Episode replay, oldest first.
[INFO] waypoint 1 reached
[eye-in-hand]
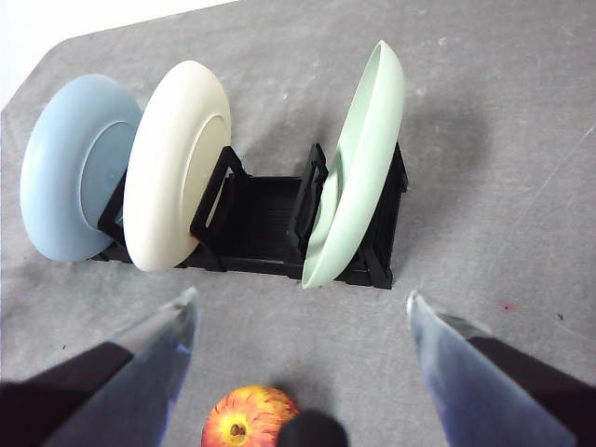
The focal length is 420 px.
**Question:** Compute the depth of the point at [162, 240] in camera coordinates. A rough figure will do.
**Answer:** 341 mm

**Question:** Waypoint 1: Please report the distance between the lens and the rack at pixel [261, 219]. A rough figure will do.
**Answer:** 462 mm

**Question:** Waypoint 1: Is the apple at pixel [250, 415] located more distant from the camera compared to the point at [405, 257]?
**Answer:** No

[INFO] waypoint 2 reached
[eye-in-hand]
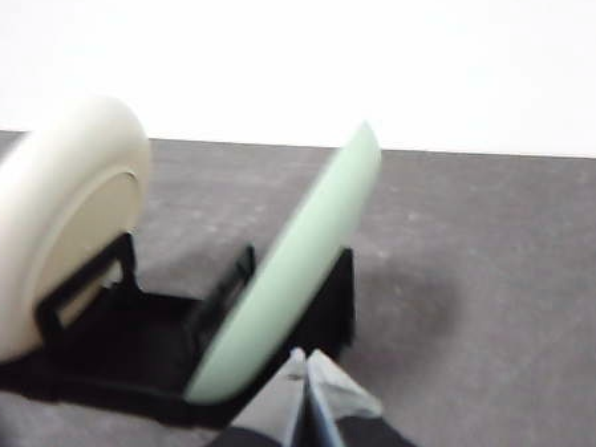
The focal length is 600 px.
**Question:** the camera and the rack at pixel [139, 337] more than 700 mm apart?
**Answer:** No

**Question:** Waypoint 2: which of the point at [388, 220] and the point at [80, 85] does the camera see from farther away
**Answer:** The point at [80, 85]

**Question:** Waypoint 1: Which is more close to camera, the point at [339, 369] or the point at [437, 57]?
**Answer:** The point at [339, 369]

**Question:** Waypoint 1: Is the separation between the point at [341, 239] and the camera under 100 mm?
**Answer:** No

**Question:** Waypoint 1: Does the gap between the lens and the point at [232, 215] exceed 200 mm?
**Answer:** Yes

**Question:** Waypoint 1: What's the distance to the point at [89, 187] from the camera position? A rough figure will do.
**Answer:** 407 mm

